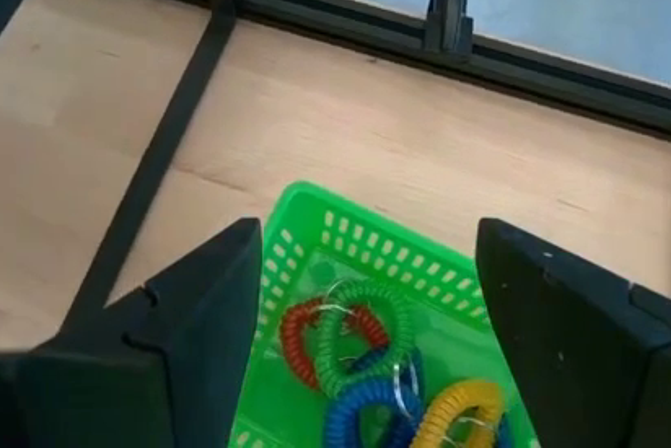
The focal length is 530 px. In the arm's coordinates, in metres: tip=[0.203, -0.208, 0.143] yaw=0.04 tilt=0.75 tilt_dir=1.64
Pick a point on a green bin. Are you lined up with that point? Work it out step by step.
Green bin: pixel (346, 245)
Spot straight below the gripper: (357, 312)
Error right in the picture ≈ -0.005 m
Error up in the picture ≈ 0.030 m
Picture right, in the arm's axes = (cos(yaw), sin(yaw)) = (cos(0.04), sin(0.04)) = (0.999, 0.040)
Picture up, in the arm's axes = (-sin(yaw), cos(yaw)) = (-0.040, 0.999)
Move = error right · picture right + error up · picture up = -0.005 · (0.999, 0.040) + 0.030 · (-0.040, 0.999) = (-0.006, 0.030) m
New position = tip + move = (0.203, -0.208) + (-0.006, 0.030) = (0.197, -0.178) m
Length of the move = √((-0.006)² + 0.030²) = 0.031 m
Lined up (within 0.02 m)? 0.031 ≥ 0.02, so no
